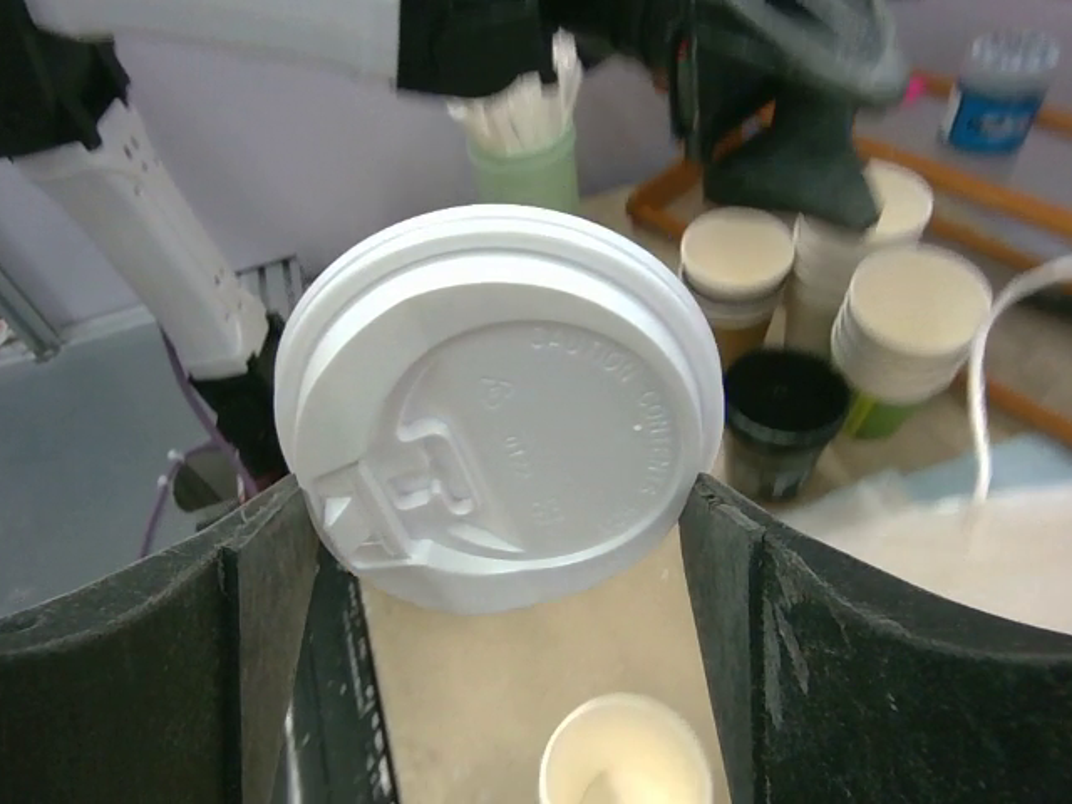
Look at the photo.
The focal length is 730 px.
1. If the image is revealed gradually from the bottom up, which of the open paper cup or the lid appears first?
the open paper cup
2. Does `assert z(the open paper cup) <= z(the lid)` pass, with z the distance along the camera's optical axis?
no
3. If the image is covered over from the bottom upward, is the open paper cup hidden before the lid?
yes
